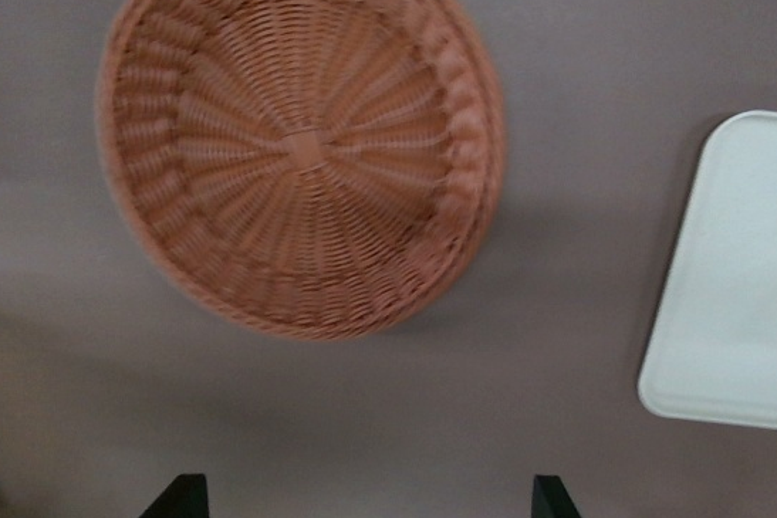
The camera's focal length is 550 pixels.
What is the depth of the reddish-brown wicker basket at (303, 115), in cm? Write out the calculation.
True size ≈ 29.1 cm
Opposite edges: (102, 149), (503, 149)
Size in pixels = 503 - 102 = 401 px
Distance = focal length * true size / size in pixels = 550 * 29.1 / 401 = 39.9 cm
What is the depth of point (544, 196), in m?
0.449
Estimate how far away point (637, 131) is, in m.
0.427
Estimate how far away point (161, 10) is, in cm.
37.3
